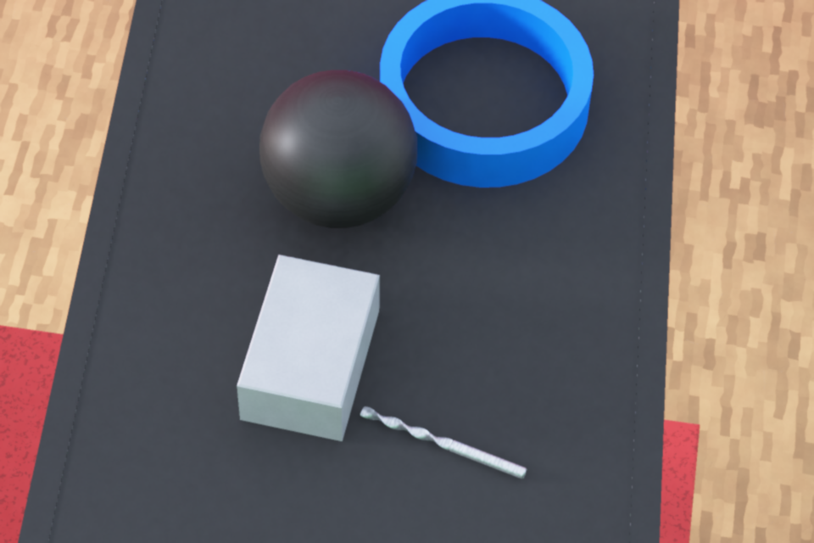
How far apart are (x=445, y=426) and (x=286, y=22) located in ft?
0.732

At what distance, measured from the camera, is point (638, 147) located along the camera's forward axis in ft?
3.154

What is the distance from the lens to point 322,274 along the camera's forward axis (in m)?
0.887

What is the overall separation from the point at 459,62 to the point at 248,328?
0.169 metres

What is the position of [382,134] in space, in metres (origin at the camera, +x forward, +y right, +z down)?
(0.889, -0.010, -0.056)

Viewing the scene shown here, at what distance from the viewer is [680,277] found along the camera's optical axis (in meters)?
2.722

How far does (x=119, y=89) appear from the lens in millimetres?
974

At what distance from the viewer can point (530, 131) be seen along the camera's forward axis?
3.068 ft

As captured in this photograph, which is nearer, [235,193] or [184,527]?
[184,527]

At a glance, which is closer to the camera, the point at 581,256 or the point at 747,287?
the point at 581,256

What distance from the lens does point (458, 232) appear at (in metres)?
0.935

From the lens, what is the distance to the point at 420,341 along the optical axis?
904 millimetres

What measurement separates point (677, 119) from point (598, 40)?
188.6 centimetres

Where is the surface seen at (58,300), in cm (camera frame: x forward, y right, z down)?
(268.6, -43.1, 3.6)

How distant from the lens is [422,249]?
0.929m

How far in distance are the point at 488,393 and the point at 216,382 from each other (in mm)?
112

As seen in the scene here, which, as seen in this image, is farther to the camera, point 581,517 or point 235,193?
point 235,193

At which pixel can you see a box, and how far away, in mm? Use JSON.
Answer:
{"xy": [309, 348], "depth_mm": 868}
